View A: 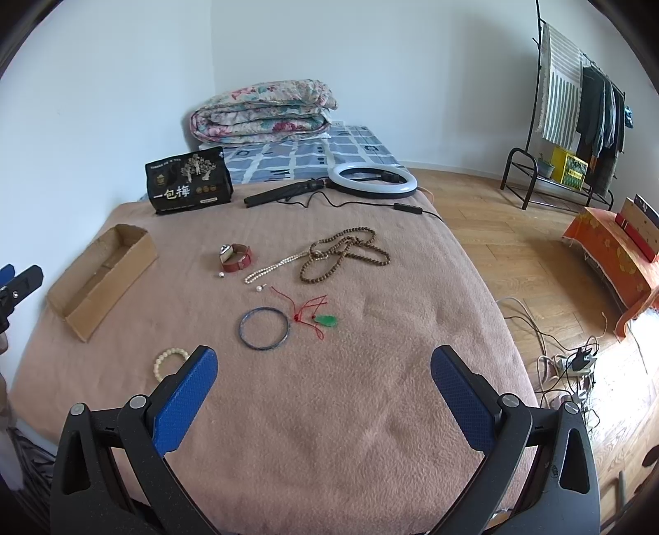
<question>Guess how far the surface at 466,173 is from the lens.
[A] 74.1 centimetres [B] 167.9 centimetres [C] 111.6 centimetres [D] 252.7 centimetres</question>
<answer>B</answer>
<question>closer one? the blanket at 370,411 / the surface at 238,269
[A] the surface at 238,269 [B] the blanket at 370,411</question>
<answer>B</answer>
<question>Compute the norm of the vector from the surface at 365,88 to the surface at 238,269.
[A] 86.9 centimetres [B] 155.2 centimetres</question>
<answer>B</answer>
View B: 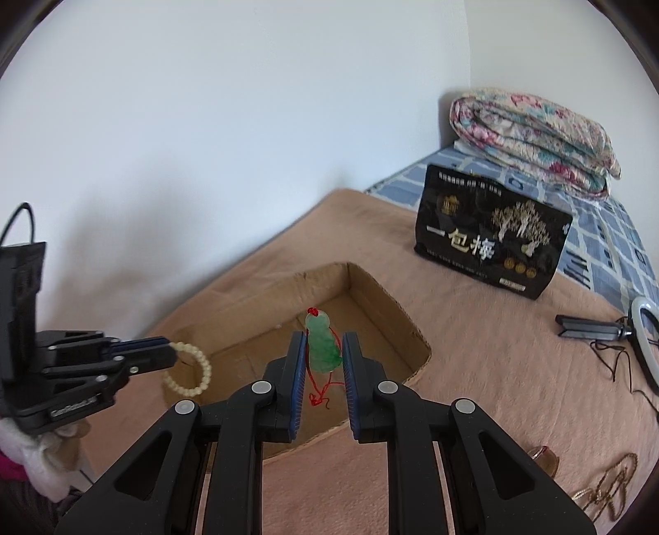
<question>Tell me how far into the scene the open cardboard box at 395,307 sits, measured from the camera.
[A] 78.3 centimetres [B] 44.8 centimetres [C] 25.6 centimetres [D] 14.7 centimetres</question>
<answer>C</answer>
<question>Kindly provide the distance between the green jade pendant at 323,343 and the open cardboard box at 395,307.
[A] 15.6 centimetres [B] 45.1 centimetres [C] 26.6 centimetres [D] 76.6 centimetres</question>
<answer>A</answer>
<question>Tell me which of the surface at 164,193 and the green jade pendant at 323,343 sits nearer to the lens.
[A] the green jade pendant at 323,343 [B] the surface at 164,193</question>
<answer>A</answer>
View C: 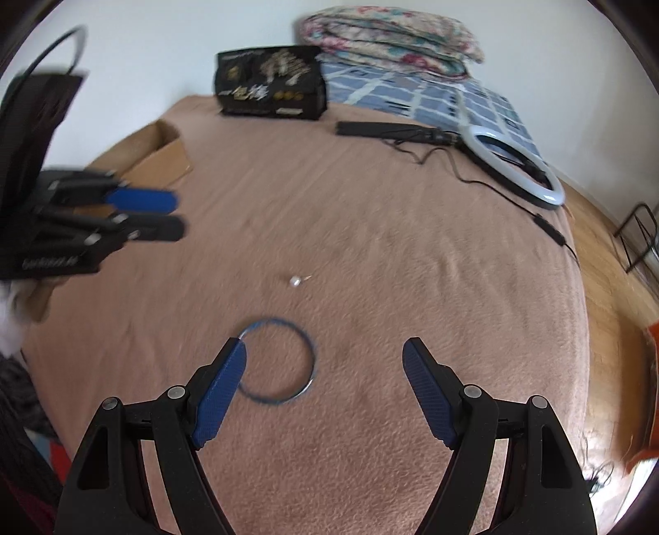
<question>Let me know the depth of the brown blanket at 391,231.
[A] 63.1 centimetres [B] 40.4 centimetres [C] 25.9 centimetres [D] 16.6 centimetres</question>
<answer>C</answer>
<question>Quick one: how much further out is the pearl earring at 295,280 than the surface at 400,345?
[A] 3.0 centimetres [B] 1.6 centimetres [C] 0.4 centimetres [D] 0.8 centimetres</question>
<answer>A</answer>
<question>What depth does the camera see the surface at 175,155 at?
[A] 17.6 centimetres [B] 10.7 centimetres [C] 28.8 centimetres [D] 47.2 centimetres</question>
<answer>C</answer>
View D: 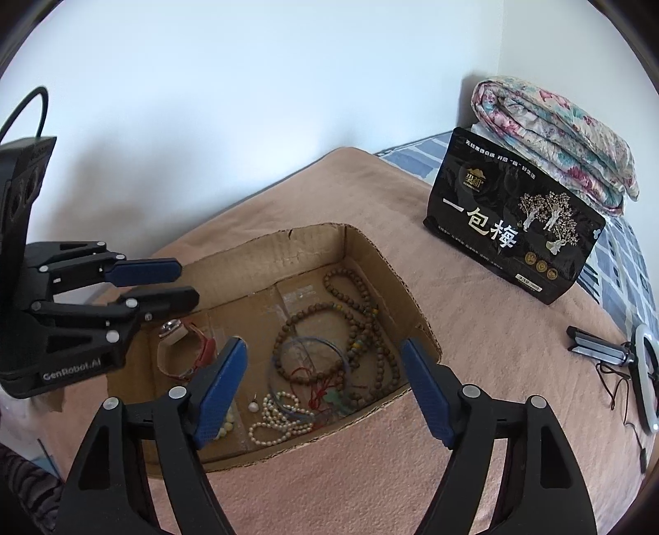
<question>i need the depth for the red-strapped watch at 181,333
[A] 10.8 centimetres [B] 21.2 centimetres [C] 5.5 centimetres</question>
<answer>B</answer>
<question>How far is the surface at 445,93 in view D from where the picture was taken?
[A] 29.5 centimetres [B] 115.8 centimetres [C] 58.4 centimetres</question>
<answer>C</answer>
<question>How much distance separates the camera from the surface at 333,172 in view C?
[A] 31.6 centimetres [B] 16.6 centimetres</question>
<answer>A</answer>
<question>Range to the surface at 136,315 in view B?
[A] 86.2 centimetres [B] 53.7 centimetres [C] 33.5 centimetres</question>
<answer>C</answer>
